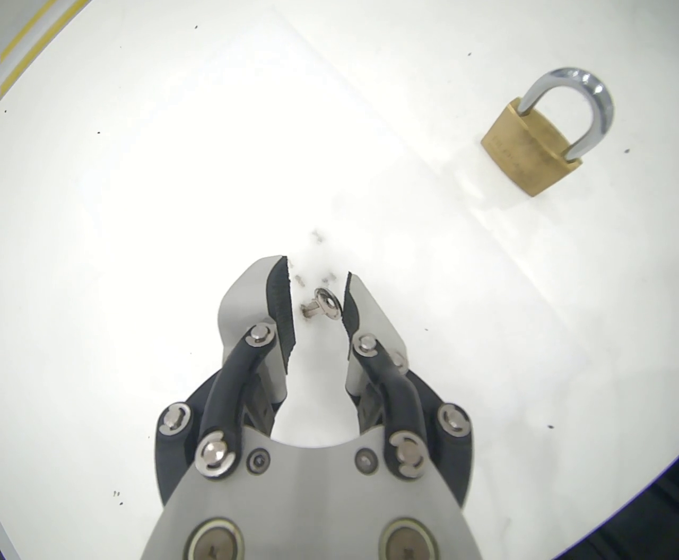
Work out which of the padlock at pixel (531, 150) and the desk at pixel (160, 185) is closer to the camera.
The padlock is closer.
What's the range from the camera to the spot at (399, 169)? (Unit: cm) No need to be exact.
15 cm.
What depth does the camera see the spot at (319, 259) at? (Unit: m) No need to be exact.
Maybe 0.16 m.
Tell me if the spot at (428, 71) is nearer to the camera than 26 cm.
yes
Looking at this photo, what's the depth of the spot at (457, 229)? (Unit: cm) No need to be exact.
That's 14 cm.
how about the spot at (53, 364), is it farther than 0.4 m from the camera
no
